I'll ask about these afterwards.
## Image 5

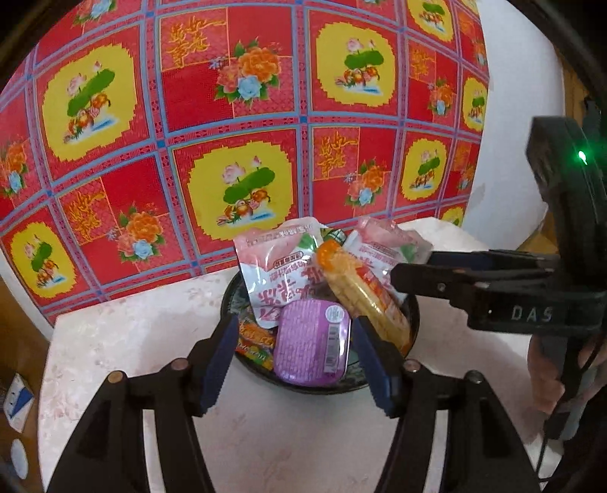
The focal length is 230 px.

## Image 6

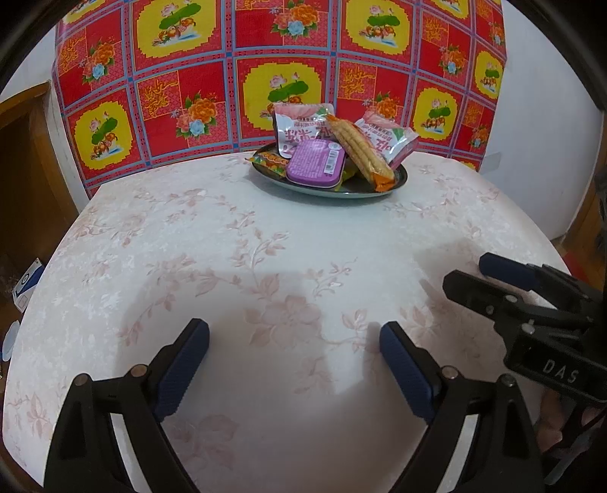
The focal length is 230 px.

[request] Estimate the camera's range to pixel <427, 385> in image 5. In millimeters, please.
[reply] 61 millimetres
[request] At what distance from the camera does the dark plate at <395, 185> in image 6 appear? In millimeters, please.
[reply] 198 millimetres
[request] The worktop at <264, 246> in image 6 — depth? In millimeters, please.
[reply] 167 millimetres
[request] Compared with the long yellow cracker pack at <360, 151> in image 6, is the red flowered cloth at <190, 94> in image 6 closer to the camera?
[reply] no
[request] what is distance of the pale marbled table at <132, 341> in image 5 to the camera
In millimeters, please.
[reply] 179 millimetres
